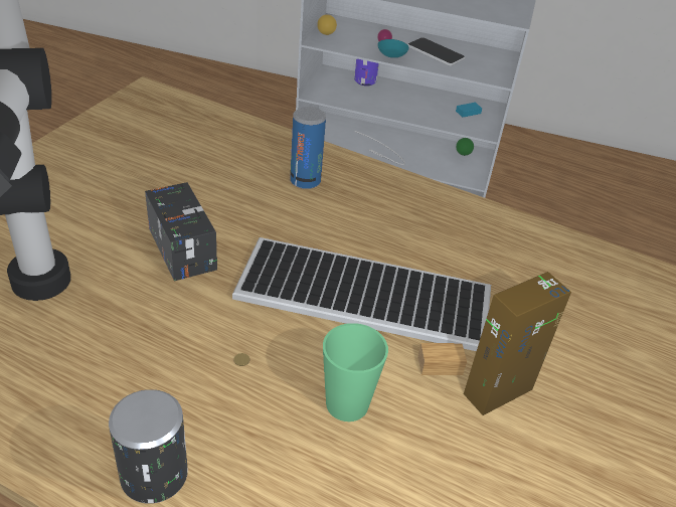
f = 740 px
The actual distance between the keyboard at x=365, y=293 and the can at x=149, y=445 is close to 41.5 centimetres.
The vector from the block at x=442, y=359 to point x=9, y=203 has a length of 57.7 centimetres.
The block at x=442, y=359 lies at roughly 96.4 centimetres from the camera.
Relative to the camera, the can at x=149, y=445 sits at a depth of 74.1 centimetres.
